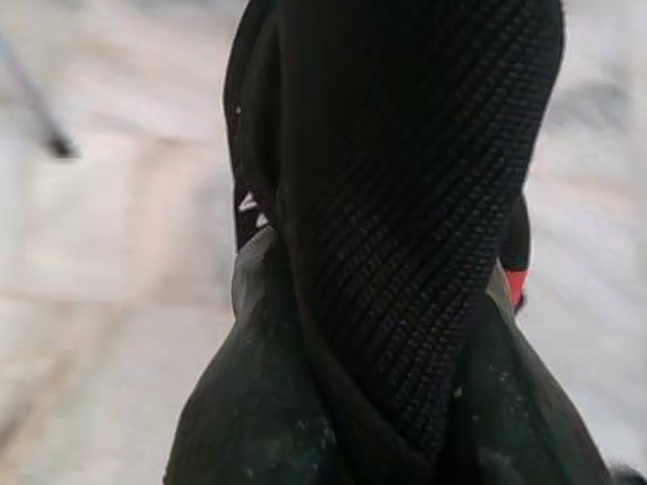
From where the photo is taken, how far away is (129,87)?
0.847 meters

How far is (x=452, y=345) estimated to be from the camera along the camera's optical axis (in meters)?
0.058

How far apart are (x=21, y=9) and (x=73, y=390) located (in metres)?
0.582

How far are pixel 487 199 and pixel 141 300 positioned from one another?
747 mm

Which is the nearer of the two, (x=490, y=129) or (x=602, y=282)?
(x=490, y=129)

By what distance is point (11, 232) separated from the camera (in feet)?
2.570

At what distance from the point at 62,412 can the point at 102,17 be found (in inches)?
22.51

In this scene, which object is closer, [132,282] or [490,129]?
[490,129]

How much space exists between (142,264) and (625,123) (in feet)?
2.345

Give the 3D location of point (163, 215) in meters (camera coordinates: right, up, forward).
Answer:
(-0.213, 0.036, 0.797)

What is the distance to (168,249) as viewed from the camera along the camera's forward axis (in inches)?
30.82

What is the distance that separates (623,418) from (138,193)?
2.216 ft

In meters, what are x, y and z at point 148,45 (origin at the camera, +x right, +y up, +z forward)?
(-0.257, 0.290, 0.871)

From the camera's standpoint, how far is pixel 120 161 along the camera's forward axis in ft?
2.674

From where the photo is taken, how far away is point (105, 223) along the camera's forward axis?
2.595 ft

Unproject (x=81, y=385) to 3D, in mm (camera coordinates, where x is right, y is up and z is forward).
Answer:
(-286, -169, 703)

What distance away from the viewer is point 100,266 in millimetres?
772

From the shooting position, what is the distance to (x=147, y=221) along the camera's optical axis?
0.793m

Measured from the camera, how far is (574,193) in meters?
0.841

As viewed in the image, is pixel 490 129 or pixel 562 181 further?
pixel 562 181

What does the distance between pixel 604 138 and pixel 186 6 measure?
25.60 inches
